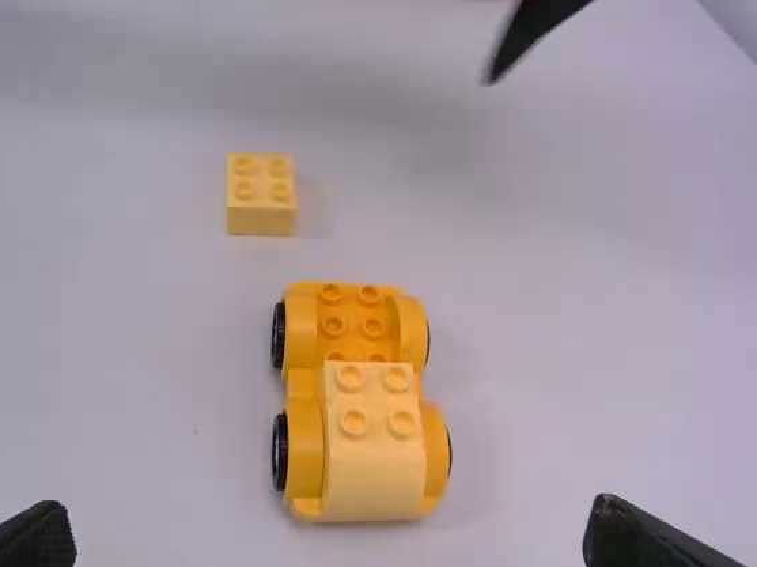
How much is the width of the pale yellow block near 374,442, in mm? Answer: 31 mm
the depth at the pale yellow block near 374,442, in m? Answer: 0.168 m
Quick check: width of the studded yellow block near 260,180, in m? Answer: 0.031 m
